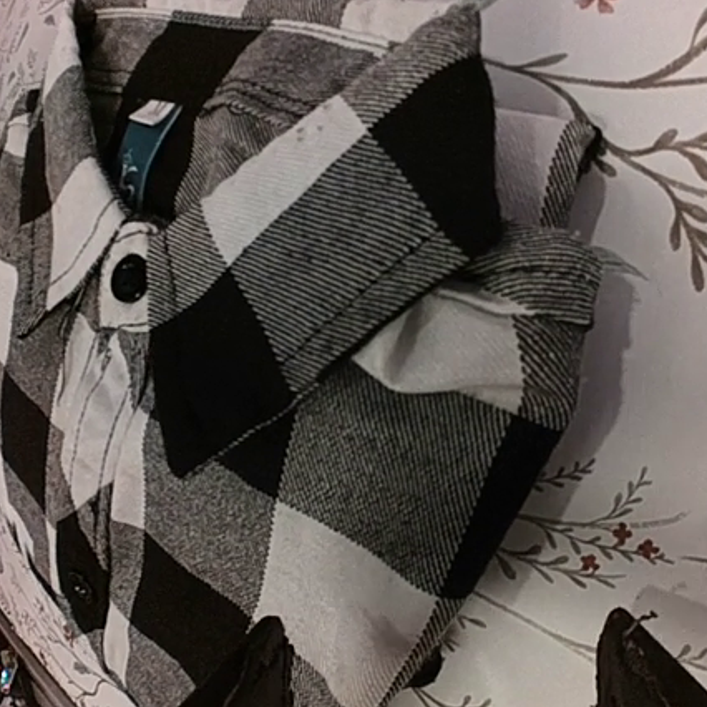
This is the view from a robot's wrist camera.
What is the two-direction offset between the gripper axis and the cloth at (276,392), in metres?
left by 0.030 metres, then up by 0.039 metres

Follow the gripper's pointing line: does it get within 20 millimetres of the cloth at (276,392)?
no

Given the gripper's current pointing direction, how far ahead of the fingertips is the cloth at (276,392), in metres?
0.023 metres

